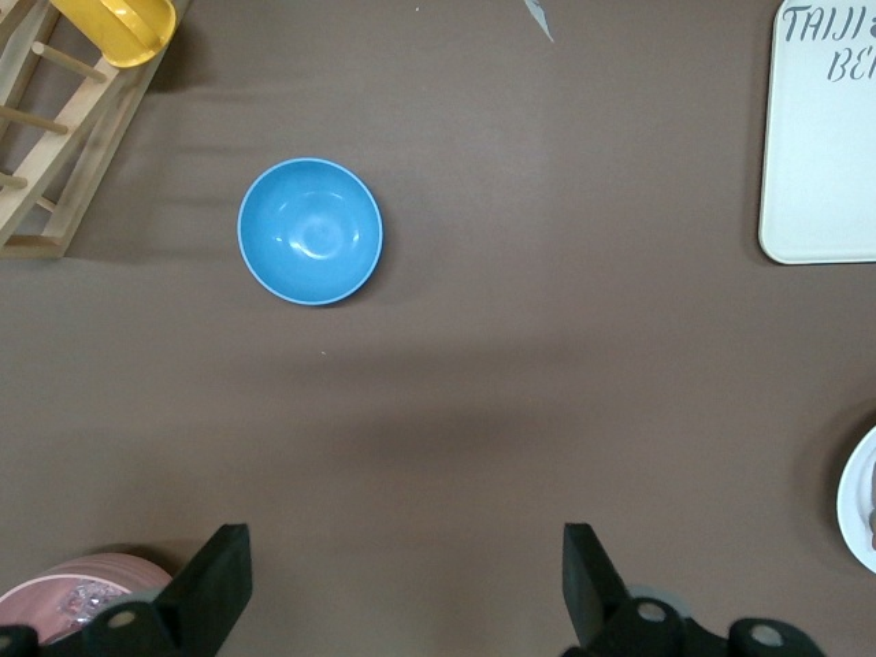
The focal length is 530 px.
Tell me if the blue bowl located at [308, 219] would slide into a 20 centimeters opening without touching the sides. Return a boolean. true
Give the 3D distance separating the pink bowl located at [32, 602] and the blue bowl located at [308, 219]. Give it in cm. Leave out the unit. 52.2
